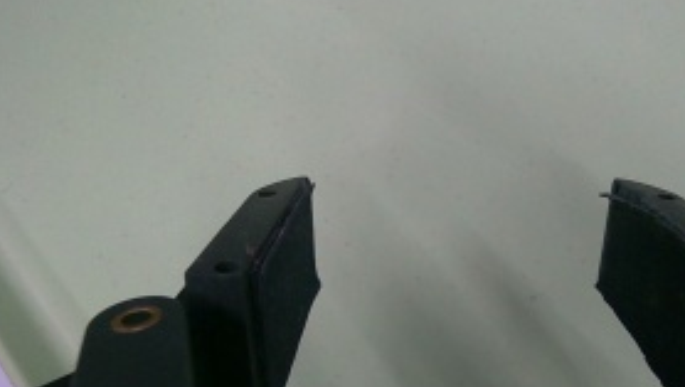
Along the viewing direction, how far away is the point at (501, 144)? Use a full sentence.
From the look of it, the point at (501, 144) is 147 millimetres from the camera.
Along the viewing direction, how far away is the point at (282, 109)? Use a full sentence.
From the look of it, the point at (282, 109) is 163 millimetres from the camera.
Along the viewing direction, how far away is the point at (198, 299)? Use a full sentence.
From the look of it, the point at (198, 299) is 72 millimetres from the camera.
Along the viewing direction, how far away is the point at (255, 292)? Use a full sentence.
From the look of it, the point at (255, 292) is 72 millimetres from the camera.
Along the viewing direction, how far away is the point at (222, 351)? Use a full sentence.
From the look of it, the point at (222, 351) is 72 millimetres from the camera.
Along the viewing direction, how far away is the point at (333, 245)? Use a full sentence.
From the look of it, the point at (333, 245) is 145 millimetres from the camera.
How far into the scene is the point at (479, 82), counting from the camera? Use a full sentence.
The point at (479, 82) lies at roughly 155 millimetres from the camera.
